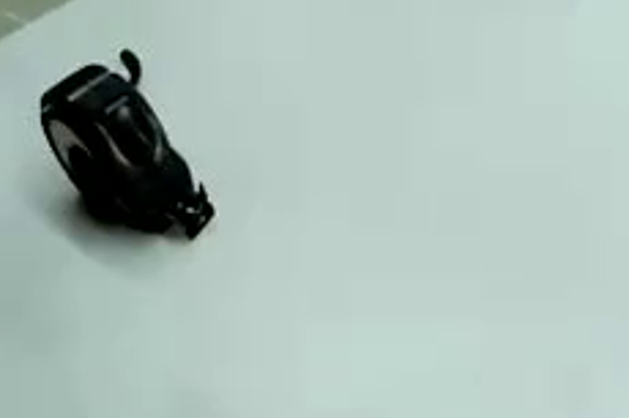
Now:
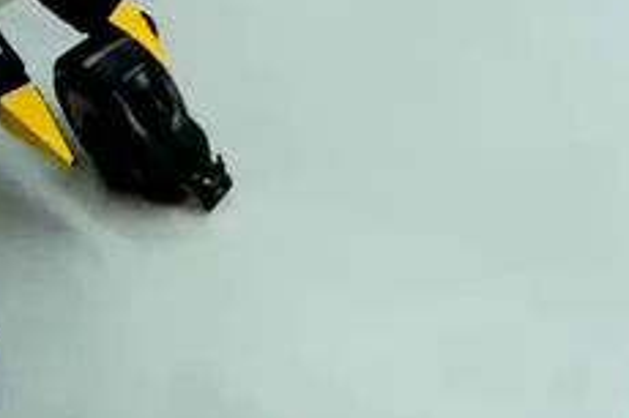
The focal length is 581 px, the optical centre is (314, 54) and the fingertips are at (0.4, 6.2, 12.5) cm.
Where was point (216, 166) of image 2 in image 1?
[199, 196]
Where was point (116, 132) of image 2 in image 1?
[100, 163]
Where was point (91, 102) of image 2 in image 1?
[76, 135]
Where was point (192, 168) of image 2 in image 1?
[176, 197]
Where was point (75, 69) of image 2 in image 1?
[60, 103]
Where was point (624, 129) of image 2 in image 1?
[601, 145]
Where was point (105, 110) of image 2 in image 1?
[89, 142]
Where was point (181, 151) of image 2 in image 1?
[164, 181]
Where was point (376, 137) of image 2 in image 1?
[355, 163]
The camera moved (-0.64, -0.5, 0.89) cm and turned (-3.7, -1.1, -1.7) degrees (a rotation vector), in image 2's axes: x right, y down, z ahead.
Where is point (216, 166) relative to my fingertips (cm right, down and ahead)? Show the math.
Same point in image 1: (199, 196)
Lens distortion: too large to triangulate
Estimated depth ≈ 30.1 cm
Right of the camera ≈ -5.2 cm
Down from the camera ≈ 5.9 cm
From the fingertips = (right, down, depth) − fingertips = (-5.2, 5.9, 30.1) − (0.4, 6.2, 12.5) = (-5.6, -0.3, 17.6) cm
Between the fingers? no
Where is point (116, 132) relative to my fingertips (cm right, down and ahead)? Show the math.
Same point in image 1: (100, 163)
Lens distortion: too large to triangulate
Estimated depth ≈ 29.0 cm
Right of the camera ≈ -10.4 cm
Down from the camera ≈ 4.1 cm
From the fingertips = (right, down, depth) − fingertips = (-10.4, 4.1, 29.0) − (0.4, 6.2, 12.5) = (-10.8, -2.1, 16.5) cm
Between the fingers? no
